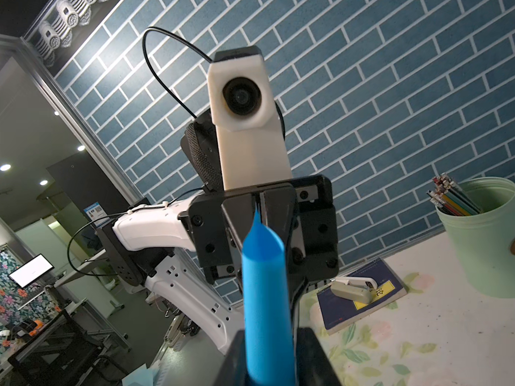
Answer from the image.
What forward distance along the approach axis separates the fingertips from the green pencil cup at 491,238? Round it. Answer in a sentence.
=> Along where the gripper points, the separation between its tips and the green pencil cup at 491,238 is 24cm.
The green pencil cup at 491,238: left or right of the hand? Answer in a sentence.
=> Relative to my fingers, the green pencil cup at 491,238 is on my right.
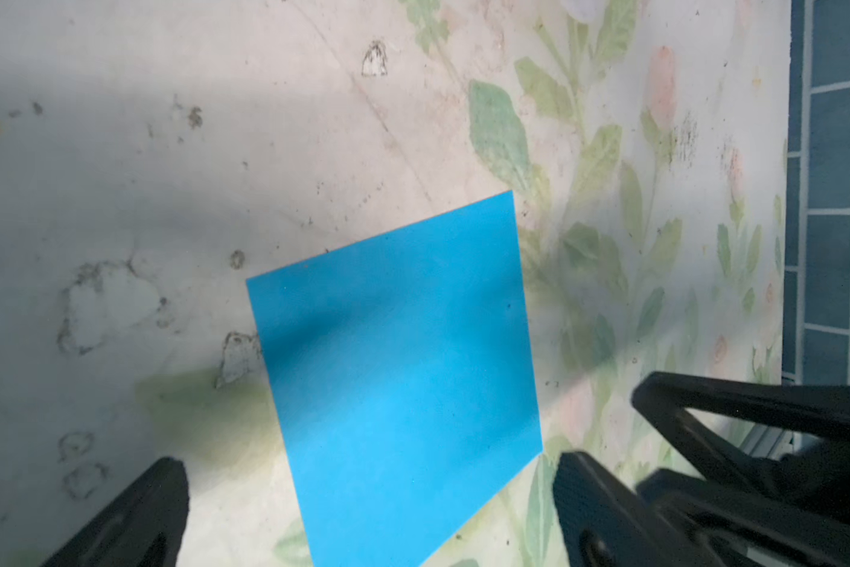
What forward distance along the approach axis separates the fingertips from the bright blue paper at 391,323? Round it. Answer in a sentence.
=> Along where the gripper points, the separation between its tips and the bright blue paper at 391,323 is 5cm.
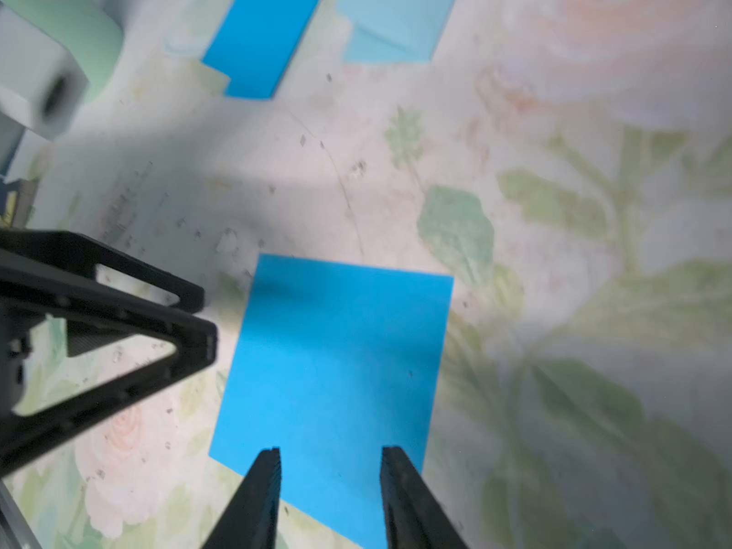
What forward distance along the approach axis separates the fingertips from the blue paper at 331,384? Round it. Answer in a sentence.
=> Along where the gripper points, the separation between its tips and the blue paper at 331,384 is 6cm.
